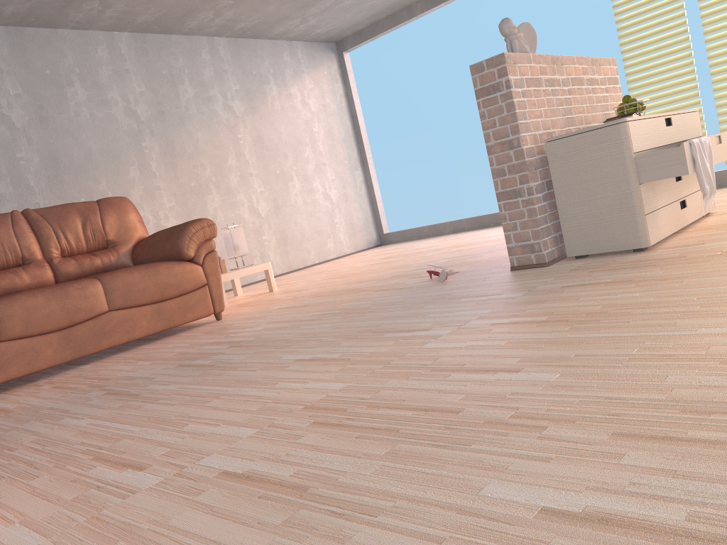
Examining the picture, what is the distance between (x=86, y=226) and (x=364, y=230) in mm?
3855

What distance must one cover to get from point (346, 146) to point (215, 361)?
5.18 meters

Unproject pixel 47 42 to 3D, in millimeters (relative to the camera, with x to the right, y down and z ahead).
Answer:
(-2549, -1856, 5073)

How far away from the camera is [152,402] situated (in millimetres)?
2150

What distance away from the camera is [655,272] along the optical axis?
7.76ft

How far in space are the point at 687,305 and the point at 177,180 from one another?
4.87 meters

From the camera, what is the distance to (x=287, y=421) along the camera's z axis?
158 cm

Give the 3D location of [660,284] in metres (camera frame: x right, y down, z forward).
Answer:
(1.02, 0.04, 2.16)

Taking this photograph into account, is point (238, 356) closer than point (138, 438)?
No

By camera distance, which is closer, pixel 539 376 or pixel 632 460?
pixel 632 460

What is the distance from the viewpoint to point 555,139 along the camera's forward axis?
305 cm

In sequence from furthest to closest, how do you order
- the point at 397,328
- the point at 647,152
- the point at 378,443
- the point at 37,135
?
the point at 37,135 > the point at 647,152 > the point at 397,328 > the point at 378,443

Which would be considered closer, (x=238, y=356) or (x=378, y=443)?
(x=378, y=443)

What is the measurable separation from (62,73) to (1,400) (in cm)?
326

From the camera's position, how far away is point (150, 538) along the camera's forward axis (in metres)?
1.10

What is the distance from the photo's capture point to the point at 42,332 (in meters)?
3.20

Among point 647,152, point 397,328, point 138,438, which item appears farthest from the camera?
point 647,152

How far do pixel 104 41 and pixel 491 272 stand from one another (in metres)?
4.10

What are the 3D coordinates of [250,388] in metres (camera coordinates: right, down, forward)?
(-0.36, 0.37, 2.02)

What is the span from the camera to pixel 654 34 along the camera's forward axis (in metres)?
5.19

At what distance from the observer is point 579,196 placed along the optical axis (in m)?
3.03

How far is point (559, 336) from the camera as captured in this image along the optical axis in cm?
179

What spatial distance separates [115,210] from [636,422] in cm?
394
